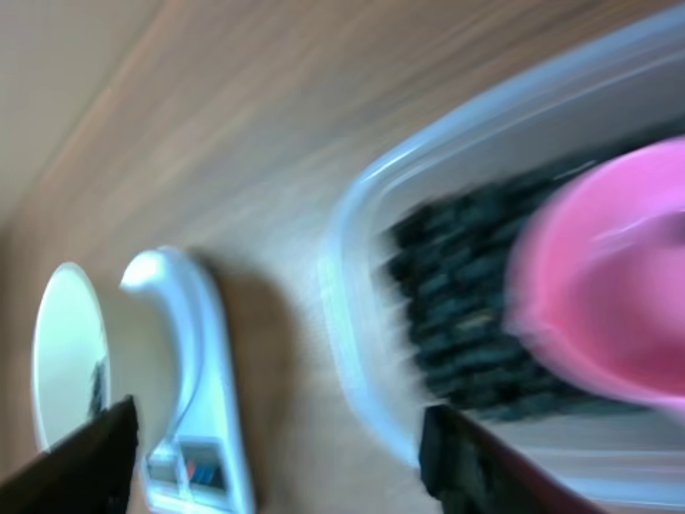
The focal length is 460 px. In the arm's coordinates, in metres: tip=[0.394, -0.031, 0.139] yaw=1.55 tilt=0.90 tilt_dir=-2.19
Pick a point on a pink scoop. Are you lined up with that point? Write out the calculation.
Pink scoop: at (628, 271)
Where the gripper would land if it went straight down: (494, 359)
Error right in the picture ~ 0.038 m
Error up in the picture ~ 0.033 m
Picture right, in the arm's axes = (cos(yaw), sin(yaw)) = (cos(1.55), sin(1.55)) = (0.021, 1.000)
Picture up, in the arm's axes = (-sin(yaw), cos(yaw)) = (-1.000, 0.021)
Move = error right * picture right + error up * picture up = 0.038 * (0.021, 1.000) + 0.033 * (-1.000, 0.021) = (-0.032, 0.039) m
Goal = tip + move = (0.394, -0.031) + (-0.032, 0.039) = (0.362, 0.008) m
Length of the move = sqrt((-0.032)**2 + 0.039**2) = 0.050 m
Lined up (within 0.02 m)? 0.050 >= 0.02, so no
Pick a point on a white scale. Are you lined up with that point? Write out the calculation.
White scale: at (194, 470)
Where the gripper would land if it went straight down: (494, 359)
Error right in the picture ~ -0.249 m
Error up in the picture ~ -0.129 m
Picture right, in the arm's axes = (cos(yaw), sin(yaw)) = (cos(1.55), sin(1.55)) = (0.021, 1.000)
Picture up, in the arm's axes = (-sin(yaw), cos(yaw)) = (-1.000, 0.021)
Move = error right * picture right + error up * picture up = -0.249 * (0.021, 1.000) + (-0.129) * (-1.000, 0.021) = (0.124, -0.252) m
Goal = tip + move = (0.394, -0.031) + (0.124, -0.252) = (0.518, -0.283) m
Length of the move = sqrt(0.124**2 + (-0.252)**2) = 0.281 m
Lined up (within 0.02 m)? 0.281 >= 0.02, so no
